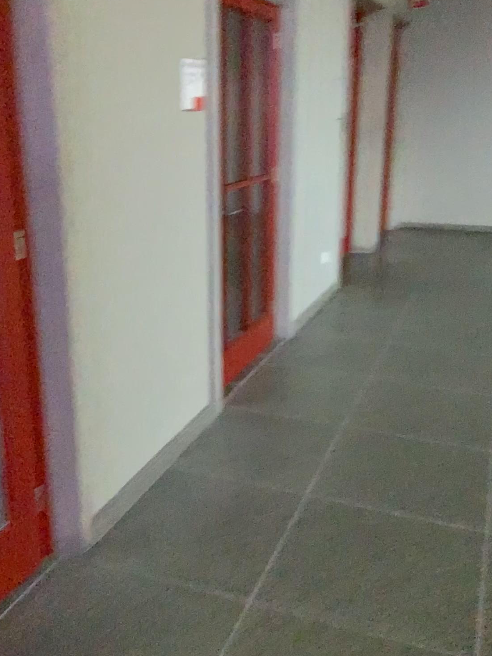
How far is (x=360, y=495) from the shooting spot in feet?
9.55

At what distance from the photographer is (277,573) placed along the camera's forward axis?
2441 mm

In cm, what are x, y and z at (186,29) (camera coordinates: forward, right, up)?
(301, -26, 129)

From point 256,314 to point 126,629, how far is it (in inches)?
101

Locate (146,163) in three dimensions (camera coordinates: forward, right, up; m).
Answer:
(2.79, -0.39, 0.65)

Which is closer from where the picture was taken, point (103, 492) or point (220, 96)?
point (103, 492)

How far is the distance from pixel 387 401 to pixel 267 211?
4.72ft

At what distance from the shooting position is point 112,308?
8.76ft

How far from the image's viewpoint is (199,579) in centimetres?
240

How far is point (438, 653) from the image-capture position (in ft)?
6.88

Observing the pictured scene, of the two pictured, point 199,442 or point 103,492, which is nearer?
point 103,492

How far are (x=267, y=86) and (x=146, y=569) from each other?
9.59 ft

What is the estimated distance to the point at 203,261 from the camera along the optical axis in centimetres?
344

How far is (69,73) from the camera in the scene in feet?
7.28

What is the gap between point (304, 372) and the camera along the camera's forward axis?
14.0ft

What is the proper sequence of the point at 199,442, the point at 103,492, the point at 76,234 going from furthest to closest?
1. the point at 199,442
2. the point at 103,492
3. the point at 76,234

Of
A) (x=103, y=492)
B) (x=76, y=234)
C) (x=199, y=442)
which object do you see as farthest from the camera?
(x=199, y=442)

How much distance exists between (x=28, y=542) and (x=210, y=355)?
4.84ft

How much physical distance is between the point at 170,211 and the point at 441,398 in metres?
1.82

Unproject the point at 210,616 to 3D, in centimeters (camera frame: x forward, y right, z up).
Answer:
(224, -11, -89)

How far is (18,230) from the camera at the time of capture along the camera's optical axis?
2139 mm

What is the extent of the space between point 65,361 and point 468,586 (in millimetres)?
1513
